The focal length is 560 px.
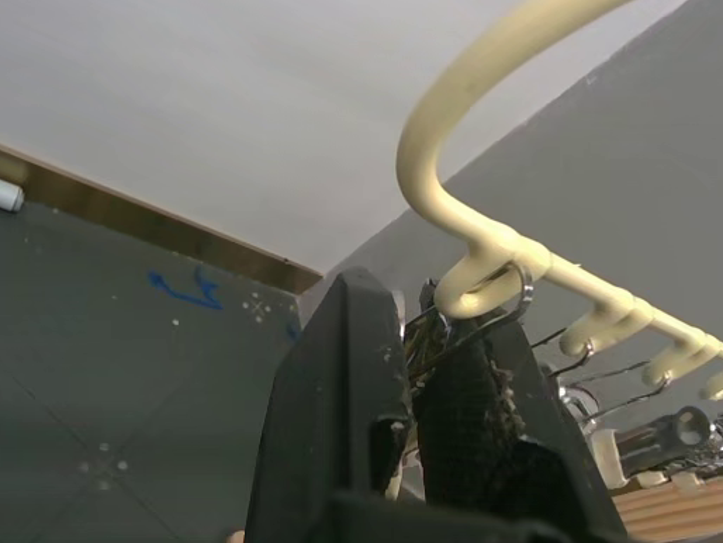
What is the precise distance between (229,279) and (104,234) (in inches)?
9.65

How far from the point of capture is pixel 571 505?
0.06 meters

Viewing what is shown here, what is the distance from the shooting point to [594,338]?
4.55 inches

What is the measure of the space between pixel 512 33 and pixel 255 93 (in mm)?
776

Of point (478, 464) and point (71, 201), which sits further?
point (71, 201)

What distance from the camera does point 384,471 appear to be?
0.06 metres

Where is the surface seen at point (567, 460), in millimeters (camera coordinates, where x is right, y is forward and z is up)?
(23, 62, -21)

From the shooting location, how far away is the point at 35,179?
840mm

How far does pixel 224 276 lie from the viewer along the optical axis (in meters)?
1.07

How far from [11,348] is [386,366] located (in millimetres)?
818

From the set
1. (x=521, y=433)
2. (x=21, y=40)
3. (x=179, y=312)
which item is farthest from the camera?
(x=179, y=312)

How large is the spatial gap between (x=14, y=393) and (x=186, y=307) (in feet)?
1.00

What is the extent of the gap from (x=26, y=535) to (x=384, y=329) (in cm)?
75.5

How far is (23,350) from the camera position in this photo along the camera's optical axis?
0.74 meters

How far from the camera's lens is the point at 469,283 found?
0.08 metres

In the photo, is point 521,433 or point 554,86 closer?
point 521,433

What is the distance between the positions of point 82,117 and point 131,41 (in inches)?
5.68

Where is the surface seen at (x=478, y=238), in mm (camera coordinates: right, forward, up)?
(16, 78, 5)

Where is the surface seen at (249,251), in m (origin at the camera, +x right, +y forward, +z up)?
(-0.219, 1.075, 0.041)

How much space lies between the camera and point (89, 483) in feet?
2.31

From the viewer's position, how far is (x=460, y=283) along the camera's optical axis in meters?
0.08

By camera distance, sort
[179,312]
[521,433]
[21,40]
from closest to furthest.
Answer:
[521,433] < [21,40] < [179,312]

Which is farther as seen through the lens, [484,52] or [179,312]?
[179,312]
